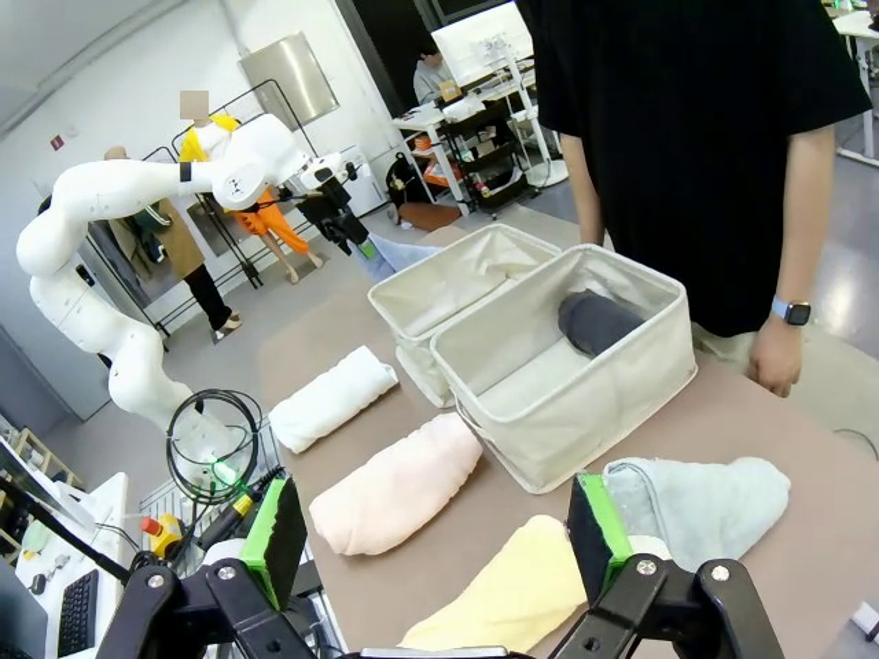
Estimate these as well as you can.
Query: After a quarter turn to the right, which edge would the pale grey-green towel at pixel (701,501) be closer to, the bottom or top?
Result: bottom
Query: Should the camera pan left to bring the pale grey-green towel at pixel (701,501) to the centre of the shot?
Result: no
